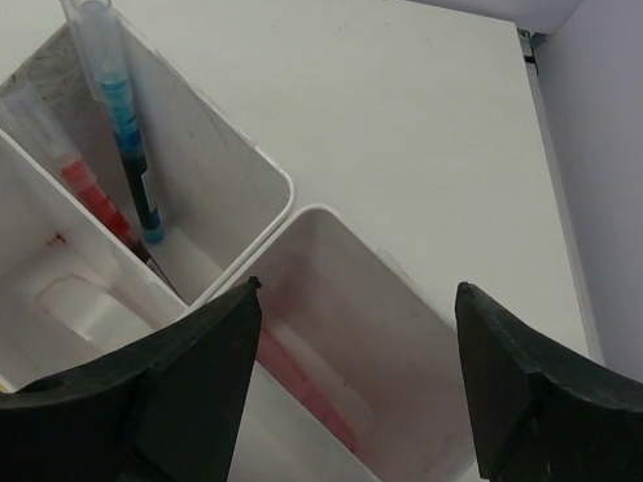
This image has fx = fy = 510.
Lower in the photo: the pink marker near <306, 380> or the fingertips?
The pink marker near <306, 380>.
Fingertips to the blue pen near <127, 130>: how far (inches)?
Approx. 4.7 inches.
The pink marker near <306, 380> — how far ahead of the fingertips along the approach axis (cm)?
Approx. 3.1 centimetres.
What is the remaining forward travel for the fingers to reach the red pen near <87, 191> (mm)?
Approx. 47 millimetres.
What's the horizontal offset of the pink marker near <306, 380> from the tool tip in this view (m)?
0.031 metres left.
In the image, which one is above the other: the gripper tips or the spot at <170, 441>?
The gripper tips.
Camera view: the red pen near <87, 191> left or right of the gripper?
Left.
